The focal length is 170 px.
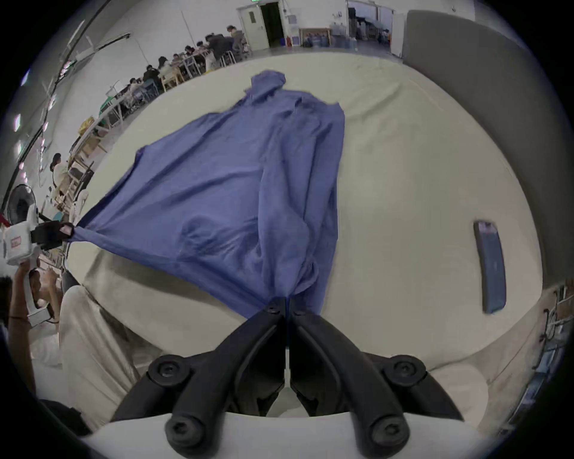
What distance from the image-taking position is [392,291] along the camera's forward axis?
0.16 metres

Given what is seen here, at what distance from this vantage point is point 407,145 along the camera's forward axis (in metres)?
0.24

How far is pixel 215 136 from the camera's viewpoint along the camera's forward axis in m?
0.31

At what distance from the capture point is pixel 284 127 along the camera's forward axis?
0.28 m

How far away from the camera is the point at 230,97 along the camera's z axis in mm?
418

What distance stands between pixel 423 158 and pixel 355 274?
25.0 centimetres

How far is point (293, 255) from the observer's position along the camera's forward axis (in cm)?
13.9

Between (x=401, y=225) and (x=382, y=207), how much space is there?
0.112 ft

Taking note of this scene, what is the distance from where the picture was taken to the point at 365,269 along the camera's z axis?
173 millimetres

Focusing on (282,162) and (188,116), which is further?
(188,116)

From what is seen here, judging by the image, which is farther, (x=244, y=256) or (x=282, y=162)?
(x=282, y=162)

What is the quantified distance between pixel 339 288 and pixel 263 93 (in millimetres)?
506

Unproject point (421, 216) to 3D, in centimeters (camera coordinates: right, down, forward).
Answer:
(18.2, -1.8, 18.4)

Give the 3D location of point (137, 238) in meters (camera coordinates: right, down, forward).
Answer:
(-0.271, 0.015, 0.229)

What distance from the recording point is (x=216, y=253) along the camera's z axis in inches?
6.21

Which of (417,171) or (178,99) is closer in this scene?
(417,171)

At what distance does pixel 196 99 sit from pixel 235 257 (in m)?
0.72

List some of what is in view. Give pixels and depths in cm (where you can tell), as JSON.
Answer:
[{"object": "shirt", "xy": [235, 192], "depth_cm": 23.2}, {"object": "dark phone", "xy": [490, 268]}]
